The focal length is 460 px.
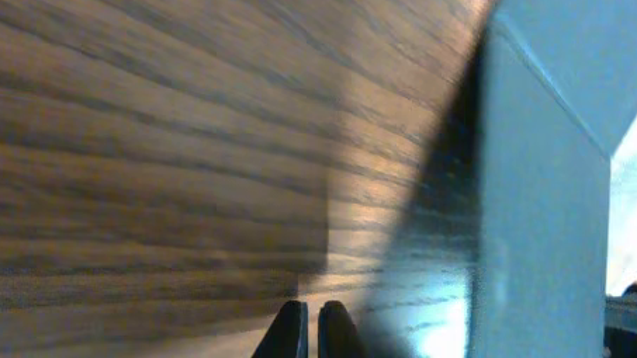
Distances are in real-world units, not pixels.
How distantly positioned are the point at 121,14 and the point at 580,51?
145 millimetres

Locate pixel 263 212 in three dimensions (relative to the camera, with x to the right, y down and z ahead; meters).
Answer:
(-0.010, 0.006, 0.083)

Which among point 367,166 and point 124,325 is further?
point 367,166

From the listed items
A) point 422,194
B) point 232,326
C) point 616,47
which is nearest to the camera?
point 232,326

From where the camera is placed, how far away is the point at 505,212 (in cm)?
15.2

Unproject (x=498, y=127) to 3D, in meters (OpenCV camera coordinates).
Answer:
(0.051, -0.015, 0.129)

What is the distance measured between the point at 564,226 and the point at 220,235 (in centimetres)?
16.1

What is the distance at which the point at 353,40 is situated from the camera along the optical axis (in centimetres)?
7.7

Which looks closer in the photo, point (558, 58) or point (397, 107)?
point (397, 107)

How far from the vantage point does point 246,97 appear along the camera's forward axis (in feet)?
0.22

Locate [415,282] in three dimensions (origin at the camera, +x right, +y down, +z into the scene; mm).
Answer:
(31, 33, 147)

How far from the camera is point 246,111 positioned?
0.225 ft

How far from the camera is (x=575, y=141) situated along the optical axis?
0.18 meters

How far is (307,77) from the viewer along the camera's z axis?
0.07m

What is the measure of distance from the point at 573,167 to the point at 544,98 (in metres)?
0.05

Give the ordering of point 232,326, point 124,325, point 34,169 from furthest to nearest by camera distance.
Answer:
point 232,326 → point 124,325 → point 34,169

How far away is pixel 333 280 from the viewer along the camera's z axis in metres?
0.11

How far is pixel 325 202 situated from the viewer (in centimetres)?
9.4

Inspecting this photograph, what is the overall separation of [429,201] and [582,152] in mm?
99

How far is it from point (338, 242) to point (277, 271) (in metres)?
0.02

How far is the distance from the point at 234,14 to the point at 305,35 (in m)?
0.01

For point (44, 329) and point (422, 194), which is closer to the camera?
point (44, 329)

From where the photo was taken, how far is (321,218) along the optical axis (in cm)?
9.6
